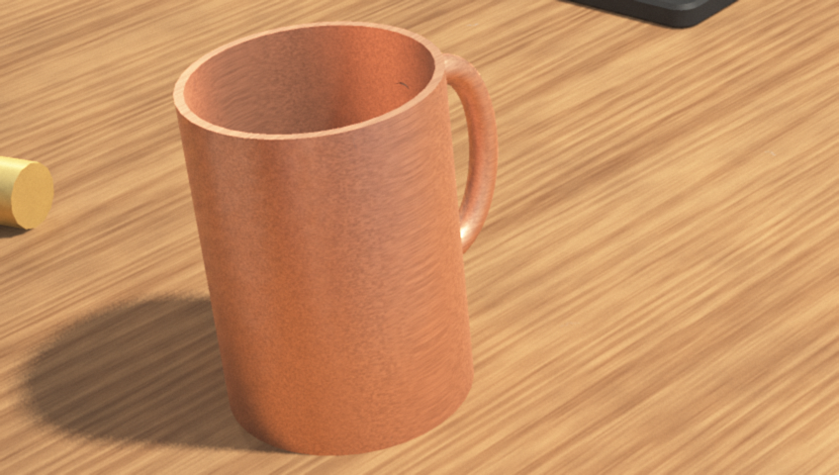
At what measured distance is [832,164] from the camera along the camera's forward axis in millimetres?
677

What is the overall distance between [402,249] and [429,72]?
0.195 feet

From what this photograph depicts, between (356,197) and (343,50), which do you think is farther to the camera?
(343,50)

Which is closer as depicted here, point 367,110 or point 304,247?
point 304,247

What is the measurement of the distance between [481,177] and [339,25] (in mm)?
77

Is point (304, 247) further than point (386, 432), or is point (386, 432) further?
point (386, 432)

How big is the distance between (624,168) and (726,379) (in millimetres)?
149

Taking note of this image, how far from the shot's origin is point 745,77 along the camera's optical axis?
750 mm

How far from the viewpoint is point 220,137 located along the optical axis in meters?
0.50

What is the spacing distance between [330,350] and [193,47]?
345mm

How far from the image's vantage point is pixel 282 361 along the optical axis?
20.89 inches

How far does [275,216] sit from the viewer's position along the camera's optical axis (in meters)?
0.50

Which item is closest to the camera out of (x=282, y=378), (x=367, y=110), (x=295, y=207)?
(x=295, y=207)

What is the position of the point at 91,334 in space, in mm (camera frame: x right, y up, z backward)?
(-117, -35, -620)

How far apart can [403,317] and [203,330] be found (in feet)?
0.38

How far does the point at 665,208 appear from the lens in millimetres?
660

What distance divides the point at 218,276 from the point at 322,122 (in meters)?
0.07

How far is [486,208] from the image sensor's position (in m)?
0.60

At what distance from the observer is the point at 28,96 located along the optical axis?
804mm

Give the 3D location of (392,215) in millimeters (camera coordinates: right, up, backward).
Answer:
(-8, 7, -509)

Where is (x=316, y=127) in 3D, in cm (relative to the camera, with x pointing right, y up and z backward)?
(-3.4, 3.7, -57.5)

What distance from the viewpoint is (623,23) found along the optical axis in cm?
81.2

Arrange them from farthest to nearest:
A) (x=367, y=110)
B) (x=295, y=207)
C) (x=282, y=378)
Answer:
(x=367, y=110)
(x=282, y=378)
(x=295, y=207)
